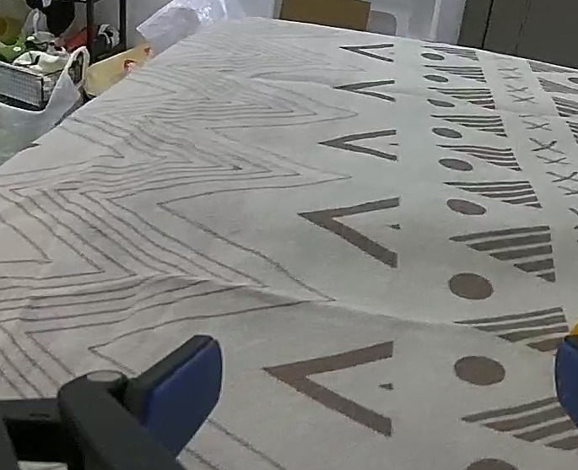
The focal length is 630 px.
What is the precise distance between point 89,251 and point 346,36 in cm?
33.3

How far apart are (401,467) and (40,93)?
5.137 ft

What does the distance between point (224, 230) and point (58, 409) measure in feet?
0.56

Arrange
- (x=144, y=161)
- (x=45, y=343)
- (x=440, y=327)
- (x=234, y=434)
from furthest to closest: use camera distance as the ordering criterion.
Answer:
(x=144, y=161) > (x=440, y=327) > (x=45, y=343) > (x=234, y=434)

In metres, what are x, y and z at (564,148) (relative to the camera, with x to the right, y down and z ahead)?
(0.169, -0.053, 0.359)

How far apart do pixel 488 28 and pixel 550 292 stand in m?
1.52

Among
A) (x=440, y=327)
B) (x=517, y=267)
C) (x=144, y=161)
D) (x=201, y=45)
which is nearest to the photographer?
(x=440, y=327)

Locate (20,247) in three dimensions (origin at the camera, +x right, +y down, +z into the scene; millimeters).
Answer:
(-112, 6, 245)

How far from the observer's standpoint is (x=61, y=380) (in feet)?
0.64

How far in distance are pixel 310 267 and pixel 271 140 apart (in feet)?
0.36

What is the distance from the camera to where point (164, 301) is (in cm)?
22.9

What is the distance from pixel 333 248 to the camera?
26.0 cm

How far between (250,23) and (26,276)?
0.35 meters

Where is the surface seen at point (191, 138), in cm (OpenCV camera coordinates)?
(-5.3, -5.1, 33.2)

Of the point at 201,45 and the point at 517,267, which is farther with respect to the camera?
the point at 201,45

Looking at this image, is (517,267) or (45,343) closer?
(45,343)

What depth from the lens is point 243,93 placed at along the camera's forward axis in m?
0.39

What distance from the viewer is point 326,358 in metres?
0.21

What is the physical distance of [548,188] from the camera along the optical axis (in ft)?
1.00

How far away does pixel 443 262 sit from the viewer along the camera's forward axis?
0.26 meters

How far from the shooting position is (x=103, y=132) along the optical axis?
331 mm

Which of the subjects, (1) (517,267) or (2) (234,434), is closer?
(2) (234,434)

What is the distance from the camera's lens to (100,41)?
1736mm
